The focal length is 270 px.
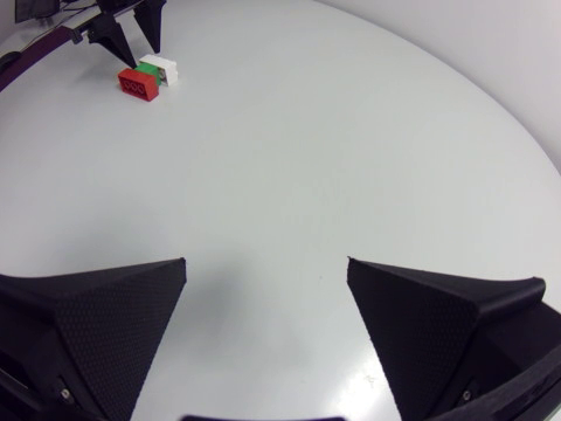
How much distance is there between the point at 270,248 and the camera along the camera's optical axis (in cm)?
22.3

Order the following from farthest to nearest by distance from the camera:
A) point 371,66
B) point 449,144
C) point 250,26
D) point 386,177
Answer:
point 250,26 > point 371,66 > point 449,144 > point 386,177

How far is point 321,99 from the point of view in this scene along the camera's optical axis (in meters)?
0.327

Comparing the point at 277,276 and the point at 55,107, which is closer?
the point at 277,276

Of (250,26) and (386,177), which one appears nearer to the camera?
(386,177)

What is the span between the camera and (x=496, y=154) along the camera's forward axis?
1.085 ft

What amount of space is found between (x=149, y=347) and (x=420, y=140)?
1.181 feet

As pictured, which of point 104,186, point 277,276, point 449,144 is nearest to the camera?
point 277,276

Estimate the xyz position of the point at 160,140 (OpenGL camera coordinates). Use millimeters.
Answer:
(-133, 76, -268)

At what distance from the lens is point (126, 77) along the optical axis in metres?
0.282

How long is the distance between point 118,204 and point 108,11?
25.2cm

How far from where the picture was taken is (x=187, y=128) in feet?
0.920

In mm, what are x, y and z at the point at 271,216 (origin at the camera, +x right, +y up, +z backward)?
(-8, -6, -238)

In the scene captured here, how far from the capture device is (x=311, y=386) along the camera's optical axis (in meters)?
0.172

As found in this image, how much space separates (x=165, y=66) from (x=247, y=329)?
1.086 feet

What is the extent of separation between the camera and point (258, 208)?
0.241 m

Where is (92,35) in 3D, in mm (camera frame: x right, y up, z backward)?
(-234, 216, -216)

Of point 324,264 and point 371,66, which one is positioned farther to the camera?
point 371,66

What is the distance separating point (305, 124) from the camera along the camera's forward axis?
0.300m

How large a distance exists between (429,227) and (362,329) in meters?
0.130

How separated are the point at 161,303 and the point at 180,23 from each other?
0.566 metres

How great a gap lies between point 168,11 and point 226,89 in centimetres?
40.9

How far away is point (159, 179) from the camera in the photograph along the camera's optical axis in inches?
9.62
